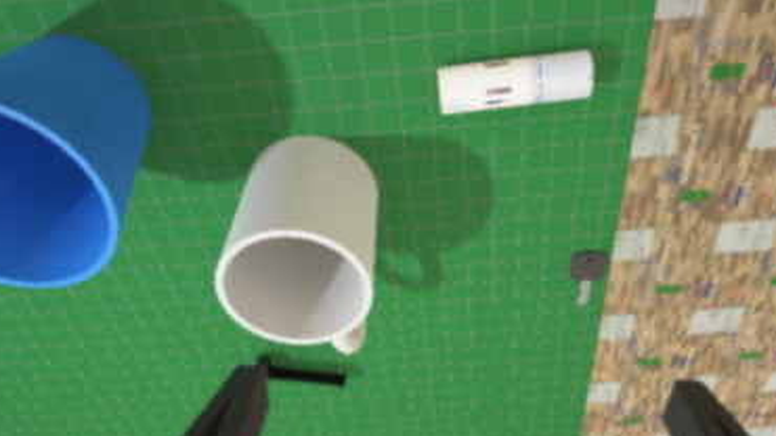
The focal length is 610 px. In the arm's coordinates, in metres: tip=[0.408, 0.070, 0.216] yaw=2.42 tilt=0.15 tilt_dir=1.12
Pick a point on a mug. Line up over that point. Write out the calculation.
Mug: pixel (300, 271)
Spot straight below the gripper: (429, 5)
Offset right in the image: about -0.067 m
Offset up in the image: about -0.134 m
Image right, in the arm's axes = (cos(yaw), sin(yaw)) = (cos(2.42), sin(2.42)) = (-0.751, 0.661)
Image up, in the arm's axes = (-sin(yaw), cos(yaw)) = (-0.661, -0.751)
Move = offset right * image right + offset up * image up = -0.067 * (-0.751, 0.661) + (-0.134) * (-0.661, -0.751) = (0.139, 0.056) m
New position = tip + move = (0.408, 0.070) + (0.139, 0.056) = (0.547, 0.126) m
Length of the move = sqrt(0.139^2 + 0.056^2) = 0.150 m
Lined up before moving (within 0.02 m)? 0.150 >= 0.02, so no
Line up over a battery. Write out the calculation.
Battery: pixel (516, 82)
Spot straight below the gripper: (429, 5)
Offset right in the image: about 0.041 m
Offset up in the image: about -0.027 m
Image right, in the arm's axes = (cos(yaw), sin(yaw)) = (cos(2.42), sin(2.42)) = (-0.751, 0.661)
Image up, in the arm's axes = (-sin(yaw), cos(yaw)) = (-0.661, -0.751)
Move = offset right * image right + offset up * image up = 0.041 * (-0.751, 0.661) + (-0.027) * (-0.661, -0.751) = (-0.013, 0.047) m
New position = tip + move = (0.408, 0.070) + (-0.013, 0.047) = (0.395, 0.117) m
Length of the move = sqrt((-0.013)^2 + 0.047^2) = 0.049 m
Lined up before moving (within 0.02 m)? 0.049 >= 0.02, so no
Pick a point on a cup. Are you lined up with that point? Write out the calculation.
Cup: pixel (7, 170)
Spot straight below the gripper: (429, 5)
Offset right in the image: about -0.197 m
Offset up in the image: about -0.067 m
Image right, in the arm's axes = (cos(yaw), sin(yaw)) = (cos(2.42), sin(2.42)) = (-0.751, 0.661)
Image up, in the arm's axes = (-sin(yaw), cos(yaw)) = (-0.661, -0.751)
Move = offset right * image right + offset up * image up = -0.197 * (-0.751, 0.661) + (-0.067) * (-0.661, -0.751) = (0.192, -0.080) m
New position = tip + move = (0.408, 0.070) + (0.192, -0.080) = (0.600, -0.010) m
Length of the move = sqrt(0.192^2 + (-0.080)^2) = 0.208 m
Lined up (within 0.02 m)? 0.208 >= 0.02, so no
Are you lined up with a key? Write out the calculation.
Key: pixel (588, 271)
Spot straight below the gripper: (429, 5)
Offset right in the image: about 0.106 m
Offset up in the image: about -0.156 m
Image right, in the arm's axes = (cos(yaw), sin(yaw)) = (cos(2.42), sin(2.42)) = (-0.751, 0.661)
Image up, in the arm's axes = (-sin(yaw), cos(yaw)) = (-0.661, -0.751)
Move = offset right * image right + offset up * image up = 0.106 * (-0.751, 0.661) + (-0.156) * (-0.661, -0.751) = (0.024, 0.187) m
New position = tip + move = (0.408, 0.070) + (0.024, 0.187) = (0.432, 0.257) m
Length of the move = sqrt(0.024^2 + 0.187^2) = 0.189 m
Lined up (within 0.02 m)? 0.189 >= 0.02, so no
